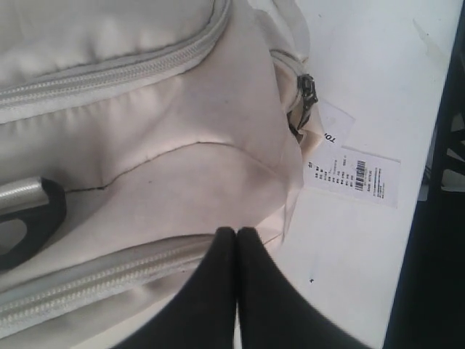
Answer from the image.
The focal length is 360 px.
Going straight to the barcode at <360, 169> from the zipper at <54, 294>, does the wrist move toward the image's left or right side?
Right.
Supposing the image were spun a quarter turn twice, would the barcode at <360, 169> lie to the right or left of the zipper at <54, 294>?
Left.
